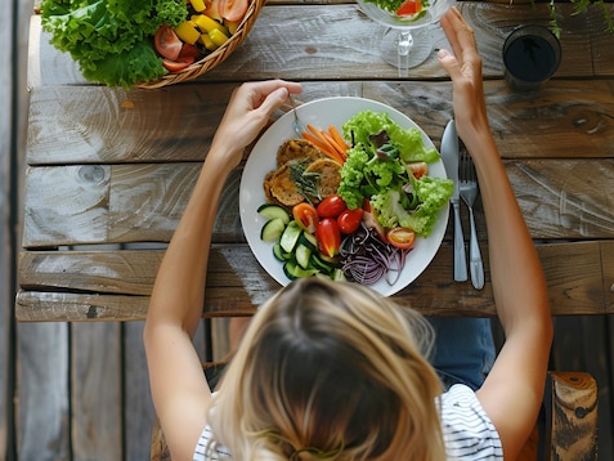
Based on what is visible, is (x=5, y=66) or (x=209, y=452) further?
(x=5, y=66)

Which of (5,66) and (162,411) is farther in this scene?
(5,66)

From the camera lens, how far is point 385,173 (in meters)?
1.41

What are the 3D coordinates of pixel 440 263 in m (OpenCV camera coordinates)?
(0.27, 0.07, 1.49)

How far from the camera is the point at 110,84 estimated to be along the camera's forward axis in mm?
1438

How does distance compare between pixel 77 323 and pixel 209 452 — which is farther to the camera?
pixel 77 323

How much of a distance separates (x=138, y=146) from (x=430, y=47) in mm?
636

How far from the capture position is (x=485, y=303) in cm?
149

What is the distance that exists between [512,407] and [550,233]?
37cm

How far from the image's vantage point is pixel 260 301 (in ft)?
4.92

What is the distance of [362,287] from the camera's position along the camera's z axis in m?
1.17

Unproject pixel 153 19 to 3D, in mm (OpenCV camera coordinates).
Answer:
(-283, -390, 1413)

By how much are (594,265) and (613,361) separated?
90 cm

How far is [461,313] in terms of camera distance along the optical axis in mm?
1488

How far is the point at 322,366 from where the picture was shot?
101cm

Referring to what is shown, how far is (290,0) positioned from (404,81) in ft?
0.97

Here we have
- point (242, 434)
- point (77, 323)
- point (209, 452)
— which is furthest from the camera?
point (77, 323)

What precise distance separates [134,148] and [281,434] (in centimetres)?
76

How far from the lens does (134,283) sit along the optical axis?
1523 millimetres

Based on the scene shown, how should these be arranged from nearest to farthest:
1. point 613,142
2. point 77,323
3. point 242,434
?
1. point 242,434
2. point 613,142
3. point 77,323

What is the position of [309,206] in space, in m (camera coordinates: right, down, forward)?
(0.01, -0.05, 1.44)

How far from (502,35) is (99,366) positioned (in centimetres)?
154

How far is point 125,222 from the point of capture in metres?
1.54
